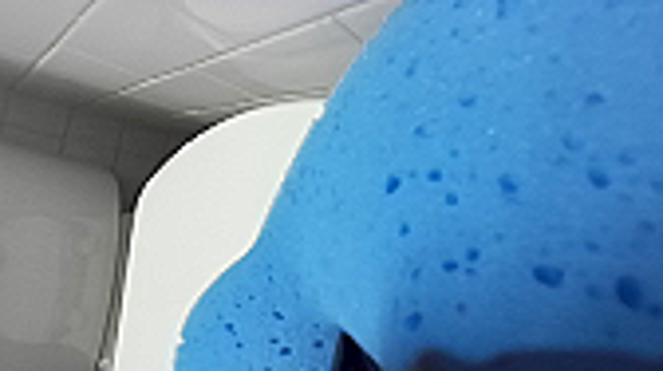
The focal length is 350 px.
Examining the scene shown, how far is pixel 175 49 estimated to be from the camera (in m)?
0.27

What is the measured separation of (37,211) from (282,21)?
315 millimetres

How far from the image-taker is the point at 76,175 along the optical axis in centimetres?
36.5

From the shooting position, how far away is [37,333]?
32.9 centimetres

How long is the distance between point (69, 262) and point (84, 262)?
0.01 m

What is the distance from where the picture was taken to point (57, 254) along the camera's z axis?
344 millimetres

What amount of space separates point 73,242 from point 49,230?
0.02 metres

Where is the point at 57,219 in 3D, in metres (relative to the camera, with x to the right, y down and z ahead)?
(-0.268, 0.031, 0.347)

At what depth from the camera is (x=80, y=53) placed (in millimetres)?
303

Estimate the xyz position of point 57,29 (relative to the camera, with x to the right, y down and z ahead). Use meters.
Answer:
(-0.201, -0.121, 0.259)

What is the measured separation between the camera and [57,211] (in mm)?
348

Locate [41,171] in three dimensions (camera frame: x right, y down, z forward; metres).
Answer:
(-0.280, -0.017, 0.342)

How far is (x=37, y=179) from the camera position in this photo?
1.112ft

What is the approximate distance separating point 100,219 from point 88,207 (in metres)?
0.02

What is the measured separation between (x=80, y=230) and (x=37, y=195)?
5.2cm

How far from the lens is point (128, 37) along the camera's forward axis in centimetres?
25.5

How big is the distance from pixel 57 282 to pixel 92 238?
51 millimetres

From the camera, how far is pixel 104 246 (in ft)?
1.22
